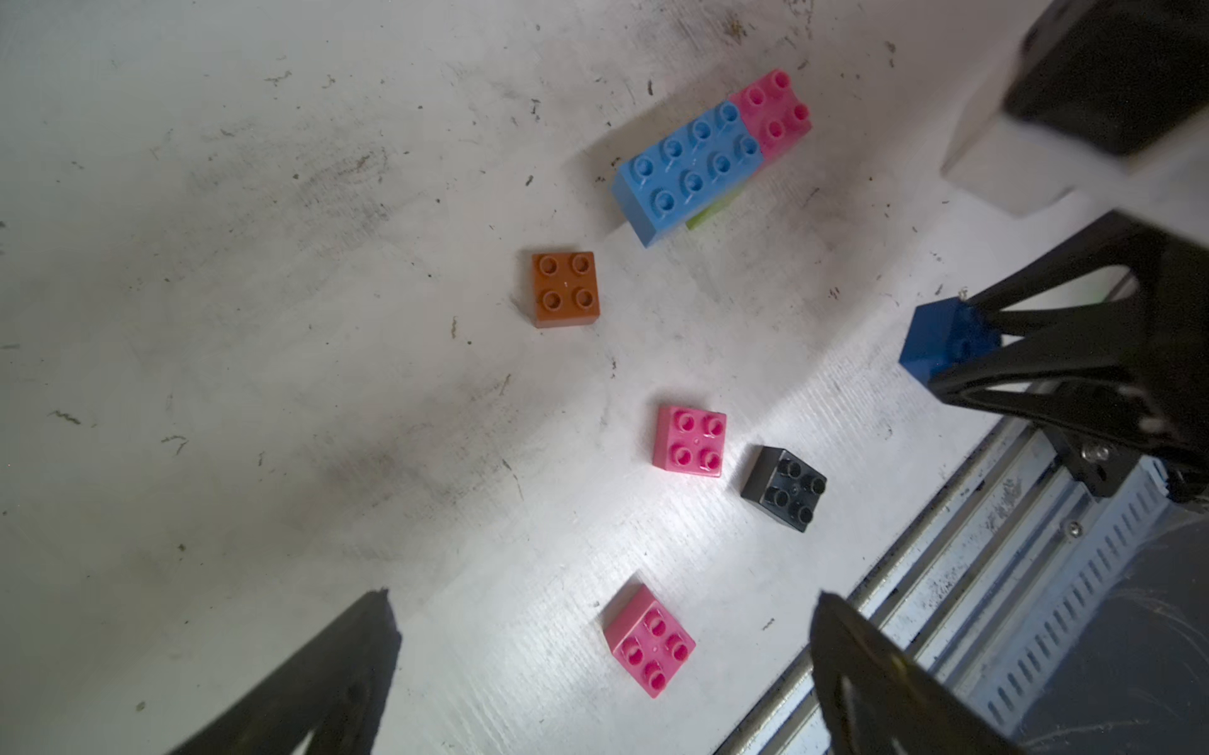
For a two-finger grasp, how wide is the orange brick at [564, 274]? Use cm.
3.1 centimetres.
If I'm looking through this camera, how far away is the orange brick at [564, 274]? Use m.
0.208 metres.
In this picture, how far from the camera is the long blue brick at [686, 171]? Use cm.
18.1 centimetres.
